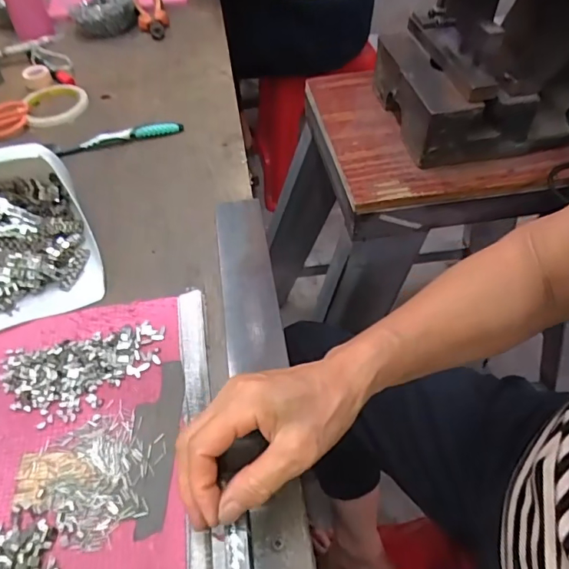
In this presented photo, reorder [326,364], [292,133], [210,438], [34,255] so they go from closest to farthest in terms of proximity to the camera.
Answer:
[210,438]
[326,364]
[34,255]
[292,133]

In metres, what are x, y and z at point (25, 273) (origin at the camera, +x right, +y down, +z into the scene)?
(-0.241, -0.010, 0.429)

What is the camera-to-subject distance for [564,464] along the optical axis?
1.290 feet

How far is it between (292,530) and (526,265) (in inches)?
9.96

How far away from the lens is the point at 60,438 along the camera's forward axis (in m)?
0.352

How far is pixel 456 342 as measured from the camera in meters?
0.362

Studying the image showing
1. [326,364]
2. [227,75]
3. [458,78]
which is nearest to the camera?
[326,364]

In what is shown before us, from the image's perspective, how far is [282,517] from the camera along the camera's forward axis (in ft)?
1.091

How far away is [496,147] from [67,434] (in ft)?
1.834

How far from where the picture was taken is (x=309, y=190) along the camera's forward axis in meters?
0.908

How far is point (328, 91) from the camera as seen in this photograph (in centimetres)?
72.1

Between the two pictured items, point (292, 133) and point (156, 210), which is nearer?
point (156, 210)

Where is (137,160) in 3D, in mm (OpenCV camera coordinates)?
(-183, -154, 573)

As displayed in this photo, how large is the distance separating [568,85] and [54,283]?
2.077 ft

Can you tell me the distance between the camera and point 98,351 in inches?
15.31

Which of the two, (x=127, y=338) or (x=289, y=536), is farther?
(x=127, y=338)

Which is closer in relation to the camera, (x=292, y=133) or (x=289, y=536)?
(x=289, y=536)

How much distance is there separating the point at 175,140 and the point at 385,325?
38.6 centimetres

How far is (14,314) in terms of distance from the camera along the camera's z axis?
1.386 ft

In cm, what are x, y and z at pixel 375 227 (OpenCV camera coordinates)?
(11.3, -7.2, 60.2)

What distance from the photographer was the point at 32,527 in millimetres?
316

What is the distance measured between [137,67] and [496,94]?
510 mm

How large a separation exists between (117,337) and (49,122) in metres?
0.400
